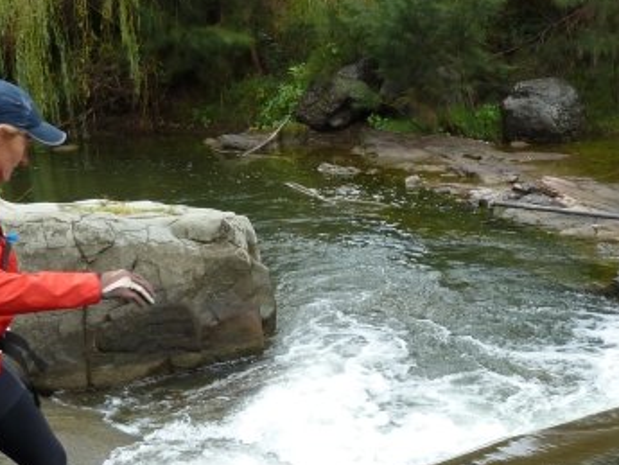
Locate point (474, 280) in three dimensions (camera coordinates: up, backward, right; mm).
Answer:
(-433, -9860, 1481)

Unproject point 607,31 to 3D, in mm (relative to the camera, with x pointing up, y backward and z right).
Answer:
(3417, -18534, 5041)

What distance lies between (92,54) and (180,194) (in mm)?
6470

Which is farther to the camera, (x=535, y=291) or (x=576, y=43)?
(x=576, y=43)

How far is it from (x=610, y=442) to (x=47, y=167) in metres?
14.3

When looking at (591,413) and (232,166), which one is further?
(232,166)

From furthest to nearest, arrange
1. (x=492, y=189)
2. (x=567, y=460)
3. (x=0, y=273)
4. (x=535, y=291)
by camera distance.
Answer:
1. (x=492, y=189)
2. (x=535, y=291)
3. (x=567, y=460)
4. (x=0, y=273)

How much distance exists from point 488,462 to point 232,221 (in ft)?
12.2

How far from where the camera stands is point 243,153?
725 inches

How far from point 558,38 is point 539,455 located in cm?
1533

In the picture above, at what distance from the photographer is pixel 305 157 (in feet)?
58.6

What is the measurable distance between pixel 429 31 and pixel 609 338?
11179 millimetres

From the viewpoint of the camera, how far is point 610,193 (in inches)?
528

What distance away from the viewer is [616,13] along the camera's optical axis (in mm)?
18439

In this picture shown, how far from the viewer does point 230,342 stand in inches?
313

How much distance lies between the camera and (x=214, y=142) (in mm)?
19351

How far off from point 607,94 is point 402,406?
13.3 meters

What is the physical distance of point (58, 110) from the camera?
774 inches

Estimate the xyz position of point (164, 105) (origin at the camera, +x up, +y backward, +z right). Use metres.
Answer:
(2.45, -22.21, -2.77)

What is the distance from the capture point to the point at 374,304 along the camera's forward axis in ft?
30.4

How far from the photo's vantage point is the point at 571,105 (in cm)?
1811

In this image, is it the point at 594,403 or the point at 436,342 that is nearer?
the point at 594,403

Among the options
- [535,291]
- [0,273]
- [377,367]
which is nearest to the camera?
[0,273]
